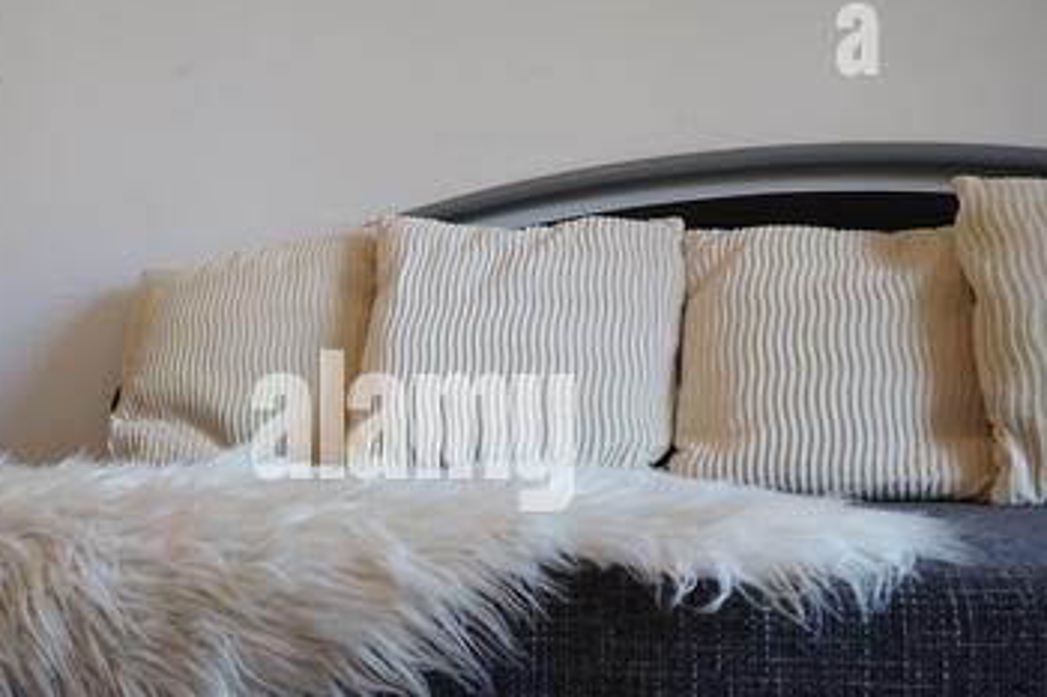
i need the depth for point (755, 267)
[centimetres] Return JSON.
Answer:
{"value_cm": 152.3}
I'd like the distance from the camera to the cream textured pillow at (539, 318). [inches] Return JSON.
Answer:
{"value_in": 60.9}
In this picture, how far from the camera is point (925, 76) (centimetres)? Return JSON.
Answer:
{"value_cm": 167.0}
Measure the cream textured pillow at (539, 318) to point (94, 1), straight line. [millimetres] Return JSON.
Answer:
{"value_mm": 1005}
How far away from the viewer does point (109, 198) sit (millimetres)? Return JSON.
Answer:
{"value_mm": 1972}
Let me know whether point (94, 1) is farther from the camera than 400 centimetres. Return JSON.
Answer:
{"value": false}
